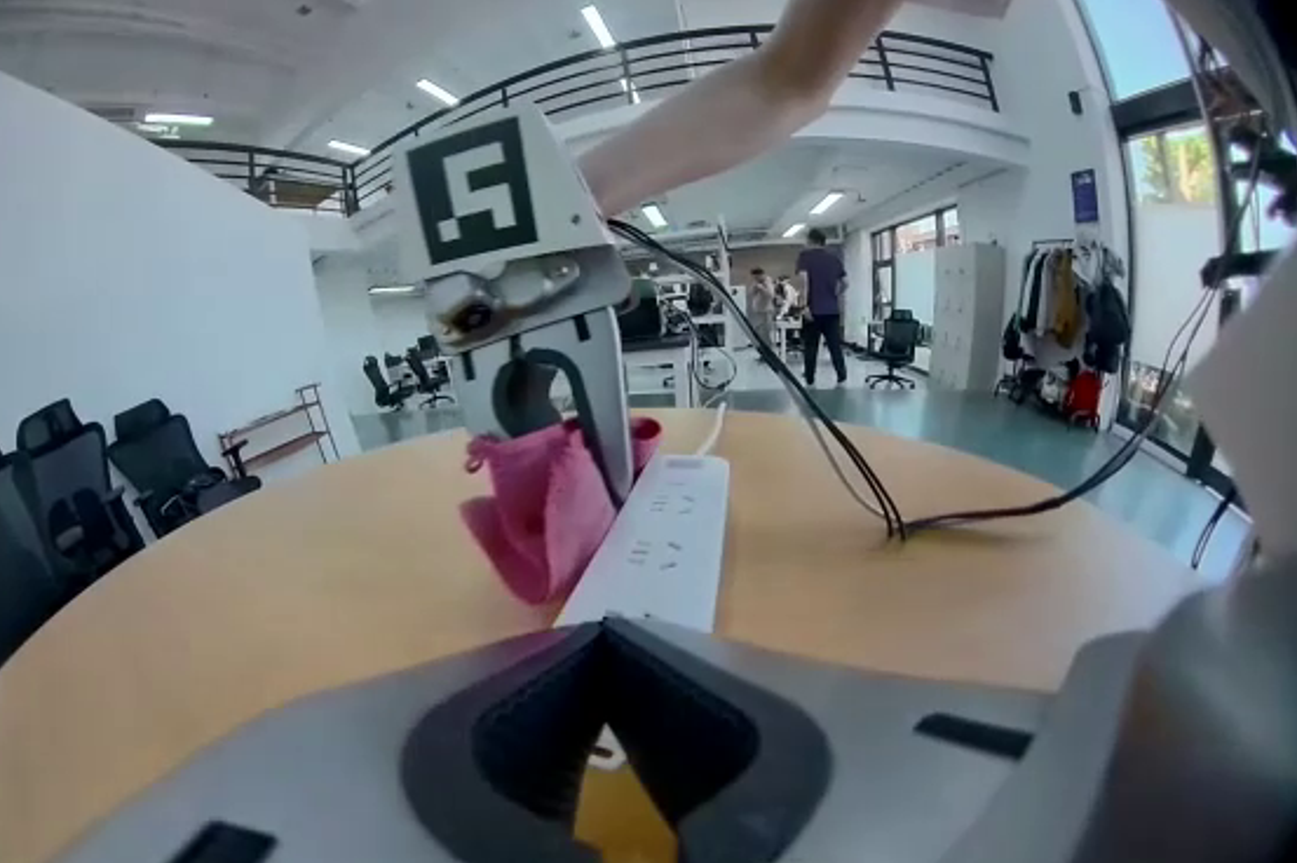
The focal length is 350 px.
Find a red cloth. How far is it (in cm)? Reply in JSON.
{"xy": [533, 556], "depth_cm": 15.3}
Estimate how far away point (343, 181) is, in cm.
351.9
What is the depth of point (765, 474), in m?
0.279
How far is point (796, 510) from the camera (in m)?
0.225
